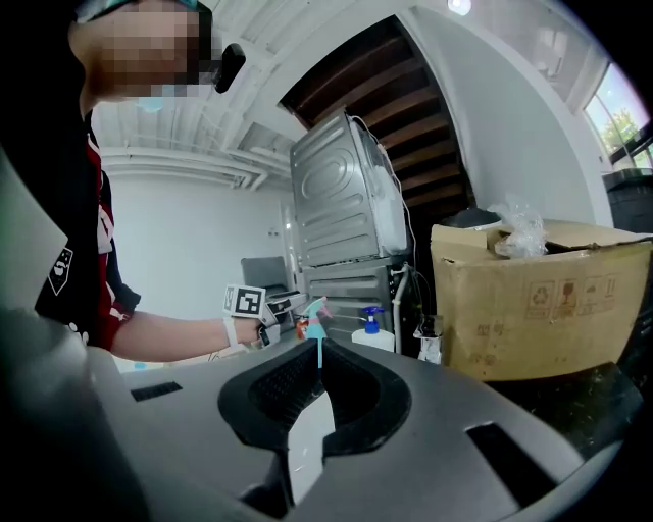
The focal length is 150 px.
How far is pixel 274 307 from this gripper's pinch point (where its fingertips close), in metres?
0.271

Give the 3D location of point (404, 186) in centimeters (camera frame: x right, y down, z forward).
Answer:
(93.9, -89.0, 163.2)

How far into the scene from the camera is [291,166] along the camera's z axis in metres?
0.909

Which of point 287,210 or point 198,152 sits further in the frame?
point 287,210

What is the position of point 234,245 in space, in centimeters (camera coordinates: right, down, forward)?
(-124.4, -20.0, 189.1)

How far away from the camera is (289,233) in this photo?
2.509m

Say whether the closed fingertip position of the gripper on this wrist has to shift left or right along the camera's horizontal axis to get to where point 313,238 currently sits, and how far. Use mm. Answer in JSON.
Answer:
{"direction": "left", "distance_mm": 62}

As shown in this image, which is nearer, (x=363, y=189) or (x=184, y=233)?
(x=363, y=189)

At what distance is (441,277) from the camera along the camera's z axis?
0.294 metres

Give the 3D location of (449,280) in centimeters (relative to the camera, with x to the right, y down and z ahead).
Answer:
(24.4, 4.2, 25.7)

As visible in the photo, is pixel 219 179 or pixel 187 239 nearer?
pixel 187 239

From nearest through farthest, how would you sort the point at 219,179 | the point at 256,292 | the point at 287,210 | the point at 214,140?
the point at 256,292 → the point at 214,140 → the point at 219,179 → the point at 287,210

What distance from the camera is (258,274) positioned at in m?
1.896

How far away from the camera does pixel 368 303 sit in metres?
0.641

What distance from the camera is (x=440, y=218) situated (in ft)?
5.637

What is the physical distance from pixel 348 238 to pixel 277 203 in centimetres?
217.1

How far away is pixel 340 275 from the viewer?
2.394 feet

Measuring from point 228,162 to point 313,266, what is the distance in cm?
172.0

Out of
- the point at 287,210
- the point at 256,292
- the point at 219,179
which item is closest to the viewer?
the point at 256,292

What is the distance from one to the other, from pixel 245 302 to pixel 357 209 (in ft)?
1.843

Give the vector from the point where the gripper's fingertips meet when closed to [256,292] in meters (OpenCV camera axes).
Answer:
(-0.140, 0.015, 0.199)

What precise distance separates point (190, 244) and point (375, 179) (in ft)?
6.727

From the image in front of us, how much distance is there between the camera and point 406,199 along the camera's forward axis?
181.1 cm

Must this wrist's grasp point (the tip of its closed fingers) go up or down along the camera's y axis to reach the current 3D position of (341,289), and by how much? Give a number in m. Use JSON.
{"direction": "down", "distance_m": 0.088}

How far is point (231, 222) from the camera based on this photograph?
6.192ft

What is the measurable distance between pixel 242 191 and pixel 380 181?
7.007ft

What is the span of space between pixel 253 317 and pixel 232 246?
76.93 inches
